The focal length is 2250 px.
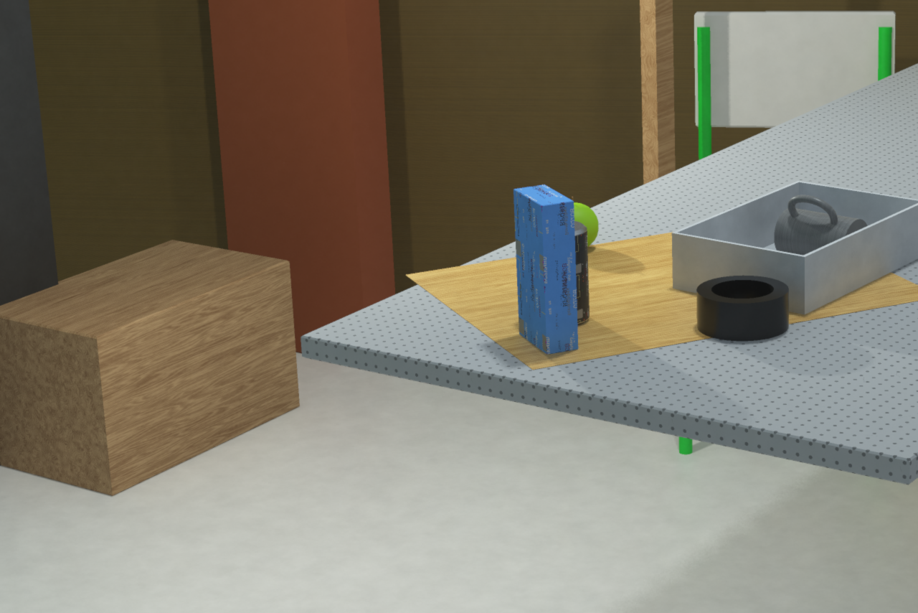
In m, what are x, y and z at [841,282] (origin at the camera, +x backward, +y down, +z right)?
(-2.847, -0.030, 0.485)

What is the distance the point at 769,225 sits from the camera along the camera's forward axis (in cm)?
306.1

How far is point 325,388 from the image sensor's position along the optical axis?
514.9cm

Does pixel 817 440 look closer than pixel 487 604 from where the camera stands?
Yes

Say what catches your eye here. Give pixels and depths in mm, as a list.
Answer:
- mug (811,227): 2955 mm

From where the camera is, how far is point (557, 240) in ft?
8.71

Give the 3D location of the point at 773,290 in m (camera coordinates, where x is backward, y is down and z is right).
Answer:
(-2.747, -0.020, 0.384)

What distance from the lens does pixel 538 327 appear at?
8.873 ft

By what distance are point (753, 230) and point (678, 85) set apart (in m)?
2.43

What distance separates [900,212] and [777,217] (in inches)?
7.76

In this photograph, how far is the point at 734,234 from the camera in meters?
3.00

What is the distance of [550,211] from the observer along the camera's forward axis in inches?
103.95

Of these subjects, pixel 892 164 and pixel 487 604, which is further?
pixel 487 604

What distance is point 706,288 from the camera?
2.75 m

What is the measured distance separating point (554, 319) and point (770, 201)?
510mm

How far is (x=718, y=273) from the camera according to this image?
9.390 ft

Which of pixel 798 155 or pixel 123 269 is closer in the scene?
pixel 798 155

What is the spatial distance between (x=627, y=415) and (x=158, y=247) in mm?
2699
